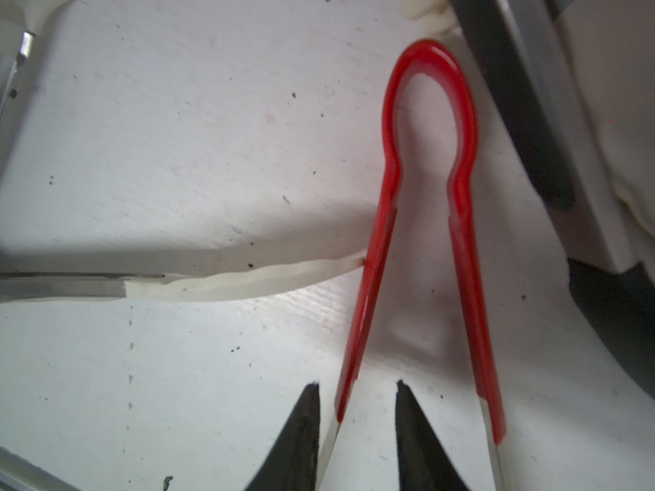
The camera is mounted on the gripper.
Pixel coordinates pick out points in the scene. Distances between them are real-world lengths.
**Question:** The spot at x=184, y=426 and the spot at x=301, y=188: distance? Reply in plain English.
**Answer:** They're about 0.134 m apart.

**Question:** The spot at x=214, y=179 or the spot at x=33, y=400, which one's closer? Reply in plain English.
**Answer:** It's the spot at x=214, y=179.

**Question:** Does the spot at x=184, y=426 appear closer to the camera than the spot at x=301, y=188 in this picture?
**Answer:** No

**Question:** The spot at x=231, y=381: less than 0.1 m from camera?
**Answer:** No

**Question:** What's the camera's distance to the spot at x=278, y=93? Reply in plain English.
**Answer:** 0.108 m or so.

